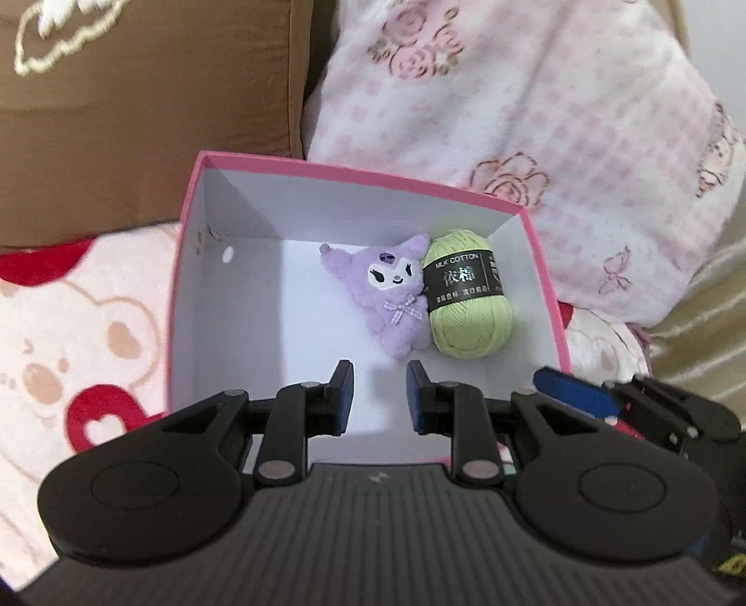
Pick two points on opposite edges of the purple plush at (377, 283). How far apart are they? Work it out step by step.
Actual size ≈ 9.2 cm
Edges: (374, 247), (385, 349)
Size in pixels = √((385 - 374)² + (349 - 247)²) = 103 px
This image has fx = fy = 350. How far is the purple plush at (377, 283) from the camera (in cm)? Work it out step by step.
Distance from the camera = focal length × actual size / size in pixels = 350 × 9.2 / 103 = 31.3 cm
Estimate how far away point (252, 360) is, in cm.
26.9
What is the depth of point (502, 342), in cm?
29.8
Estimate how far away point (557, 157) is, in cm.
29.5
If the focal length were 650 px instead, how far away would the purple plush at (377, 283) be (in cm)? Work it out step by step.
Distance from the camera = focal length × actual size / size in pixels = 650 × 9.2 / 103 = 58.1 cm
